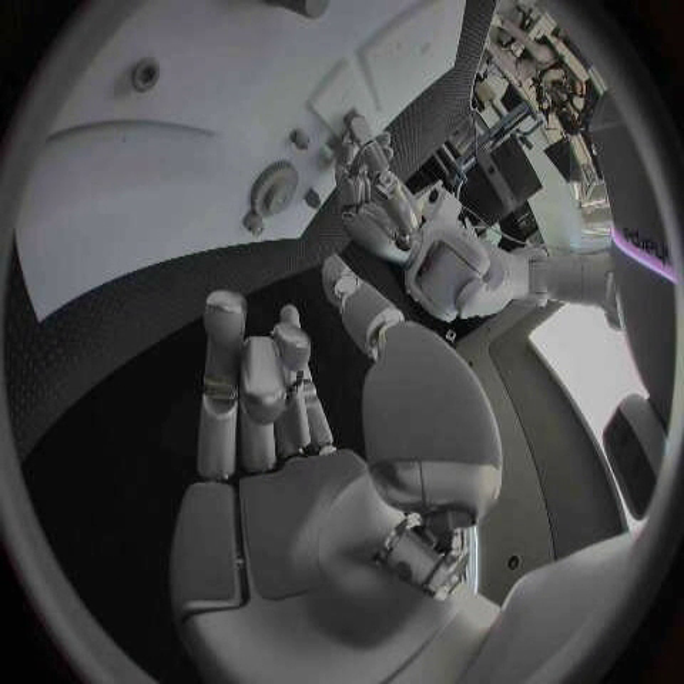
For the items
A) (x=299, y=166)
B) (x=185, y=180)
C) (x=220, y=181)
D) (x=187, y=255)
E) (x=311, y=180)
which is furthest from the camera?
(x=311, y=180)

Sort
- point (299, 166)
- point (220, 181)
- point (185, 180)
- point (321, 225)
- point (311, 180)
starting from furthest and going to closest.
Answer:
point (321, 225) → point (311, 180) → point (299, 166) → point (220, 181) → point (185, 180)

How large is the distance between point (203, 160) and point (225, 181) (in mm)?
35

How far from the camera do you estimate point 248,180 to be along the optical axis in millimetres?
153

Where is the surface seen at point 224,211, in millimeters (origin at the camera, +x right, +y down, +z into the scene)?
(-115, -107, 159)

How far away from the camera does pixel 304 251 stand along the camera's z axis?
0.458 meters

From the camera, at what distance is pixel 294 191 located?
20.1 centimetres

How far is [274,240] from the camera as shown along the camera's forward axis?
30.0 cm

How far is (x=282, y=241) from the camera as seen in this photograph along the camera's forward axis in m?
0.330

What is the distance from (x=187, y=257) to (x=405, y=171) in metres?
0.607

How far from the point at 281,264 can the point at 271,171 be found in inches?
10.15

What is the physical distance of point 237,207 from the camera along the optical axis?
0.169m

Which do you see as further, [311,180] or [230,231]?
[311,180]

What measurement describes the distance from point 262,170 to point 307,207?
14.2cm

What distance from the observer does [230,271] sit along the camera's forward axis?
261 millimetres

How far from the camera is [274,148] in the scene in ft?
0.472

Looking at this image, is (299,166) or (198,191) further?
(299,166)

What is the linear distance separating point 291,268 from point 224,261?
0.867 ft

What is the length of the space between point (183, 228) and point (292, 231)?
8.45 inches

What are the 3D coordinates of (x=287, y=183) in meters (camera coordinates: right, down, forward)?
(-0.055, -0.140, 0.180)

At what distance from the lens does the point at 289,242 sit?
35.8cm

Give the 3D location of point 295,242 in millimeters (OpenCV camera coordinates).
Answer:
(-87, -167, 379)

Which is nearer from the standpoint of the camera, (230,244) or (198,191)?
(198,191)
